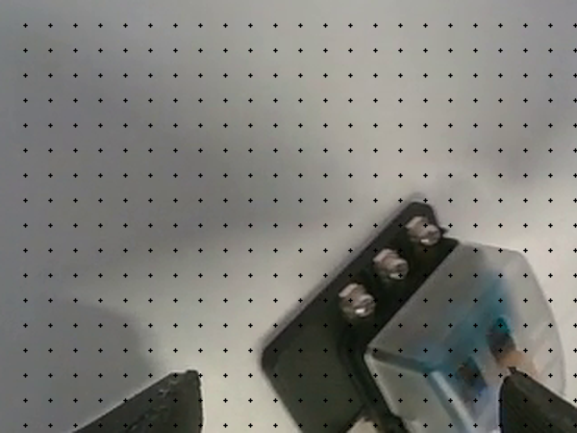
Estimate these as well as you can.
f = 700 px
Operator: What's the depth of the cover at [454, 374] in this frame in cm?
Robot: 17.1 centimeters.
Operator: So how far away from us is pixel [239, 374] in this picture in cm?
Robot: 16.4 centimeters.
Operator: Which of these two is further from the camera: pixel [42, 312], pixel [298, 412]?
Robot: Pixel [298, 412].
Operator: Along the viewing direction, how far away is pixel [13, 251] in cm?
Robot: 13.0 centimeters.
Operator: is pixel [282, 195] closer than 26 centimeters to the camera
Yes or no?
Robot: Yes.
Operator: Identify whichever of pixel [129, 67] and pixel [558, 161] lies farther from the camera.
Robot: Pixel [558, 161].
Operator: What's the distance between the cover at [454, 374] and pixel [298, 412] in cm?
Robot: 4.0 centimeters.
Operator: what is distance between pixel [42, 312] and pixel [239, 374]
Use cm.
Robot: 5.0 centimeters.
